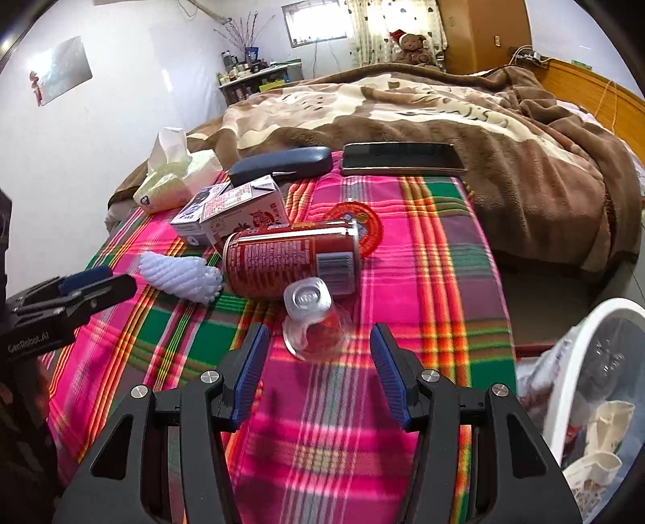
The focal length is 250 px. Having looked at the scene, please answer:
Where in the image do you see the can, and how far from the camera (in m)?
[292, 258], 0.143 m

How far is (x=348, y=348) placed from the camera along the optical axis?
0.478ft

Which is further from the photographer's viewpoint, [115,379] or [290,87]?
[290,87]

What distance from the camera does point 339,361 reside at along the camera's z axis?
0.463ft

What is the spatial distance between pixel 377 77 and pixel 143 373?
1.47 meters

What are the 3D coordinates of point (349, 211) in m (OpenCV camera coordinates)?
(0.024, -0.041, 0.174)

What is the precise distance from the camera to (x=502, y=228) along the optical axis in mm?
391

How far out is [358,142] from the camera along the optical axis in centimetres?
42.8

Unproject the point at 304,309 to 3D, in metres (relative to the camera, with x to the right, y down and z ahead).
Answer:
(-0.005, 0.021, 0.123)

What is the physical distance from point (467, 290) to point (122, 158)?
1681mm

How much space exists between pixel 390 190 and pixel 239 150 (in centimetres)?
48.3

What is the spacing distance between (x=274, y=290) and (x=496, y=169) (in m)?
0.49

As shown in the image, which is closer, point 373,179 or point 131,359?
point 131,359

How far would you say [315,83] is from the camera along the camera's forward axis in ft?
3.90

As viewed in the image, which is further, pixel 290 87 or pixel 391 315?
pixel 290 87

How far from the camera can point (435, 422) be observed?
0.06 m

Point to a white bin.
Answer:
[597,387]

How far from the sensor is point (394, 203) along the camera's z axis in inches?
9.00

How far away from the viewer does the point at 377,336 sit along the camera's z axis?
10.8 centimetres
